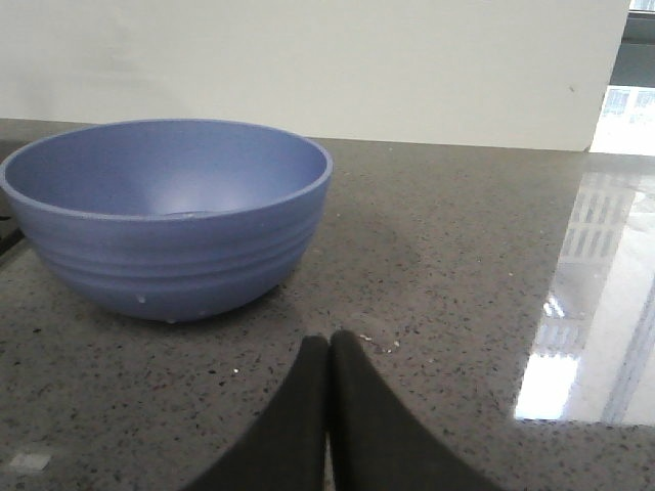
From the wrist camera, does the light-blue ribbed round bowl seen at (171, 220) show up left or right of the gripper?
left
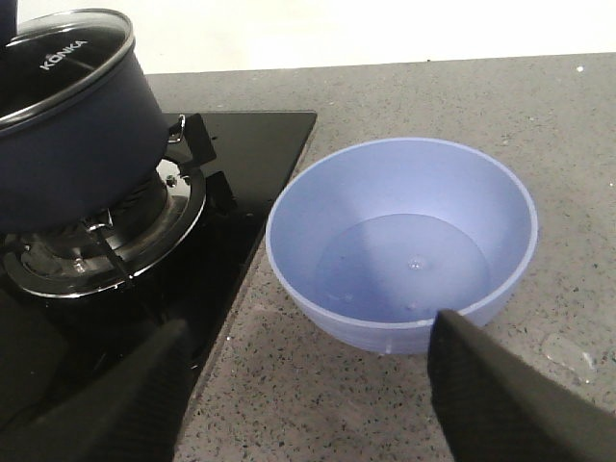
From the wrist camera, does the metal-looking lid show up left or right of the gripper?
left
